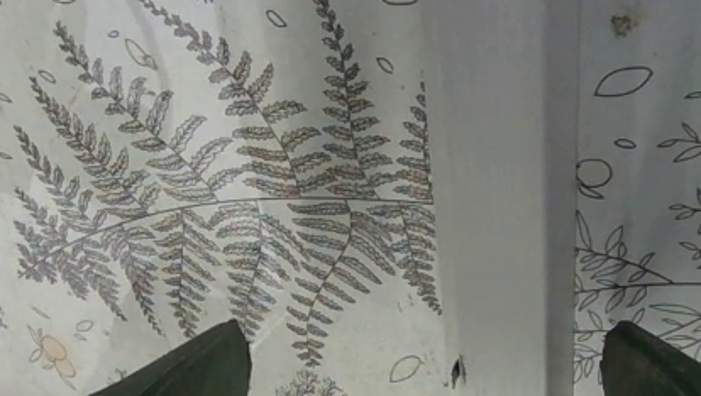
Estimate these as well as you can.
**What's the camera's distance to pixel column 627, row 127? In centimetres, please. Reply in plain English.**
I'd estimate 13.3 cm.

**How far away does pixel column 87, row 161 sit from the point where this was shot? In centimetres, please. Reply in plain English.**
Close to 20.2 cm.

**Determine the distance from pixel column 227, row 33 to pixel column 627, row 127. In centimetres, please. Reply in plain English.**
The distance is about 8.7 cm.

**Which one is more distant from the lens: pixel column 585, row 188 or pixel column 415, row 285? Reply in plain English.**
The more distant is pixel column 415, row 285.

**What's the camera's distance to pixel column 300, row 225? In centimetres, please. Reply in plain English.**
Close to 17.9 cm.

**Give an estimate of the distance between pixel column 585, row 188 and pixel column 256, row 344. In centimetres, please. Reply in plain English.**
10.4 cm

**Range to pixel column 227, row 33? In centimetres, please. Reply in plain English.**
16.5 cm, roughly.

